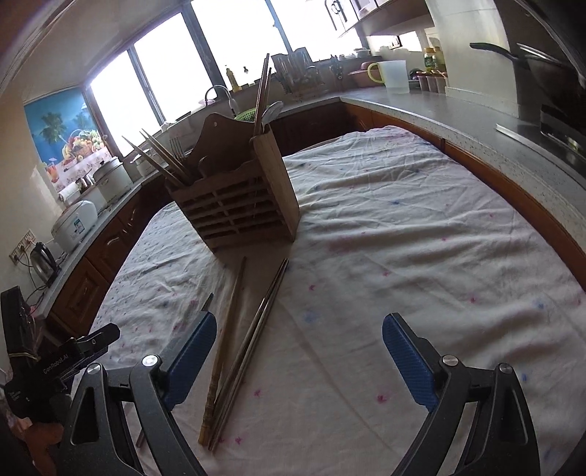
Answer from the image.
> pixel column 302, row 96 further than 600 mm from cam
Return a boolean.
True
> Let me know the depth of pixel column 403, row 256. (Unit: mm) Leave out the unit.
200
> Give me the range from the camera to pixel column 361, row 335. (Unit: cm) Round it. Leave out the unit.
16
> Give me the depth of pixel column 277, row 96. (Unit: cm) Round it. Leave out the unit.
137
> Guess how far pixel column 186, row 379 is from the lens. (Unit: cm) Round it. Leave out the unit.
7
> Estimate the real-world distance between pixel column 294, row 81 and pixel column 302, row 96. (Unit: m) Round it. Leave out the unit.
0.12
